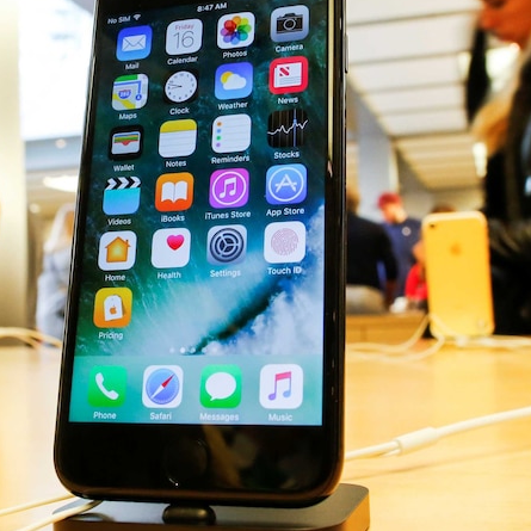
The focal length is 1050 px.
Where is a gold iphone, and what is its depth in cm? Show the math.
Position in the image: (458, 273)
Opposite edges: (452, 212), (464, 337)
Size in the image = sqrt((464 - 452)^2 + (337 - 212)^2) = 126 px
Physical size ≈ 15.6 cm
Depth = focal length * physical size / size in the image = 1050 * 15.6 / 126 = 130.0 cm
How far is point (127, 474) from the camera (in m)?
0.691
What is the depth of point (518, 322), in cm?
163.5
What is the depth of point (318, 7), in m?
0.729
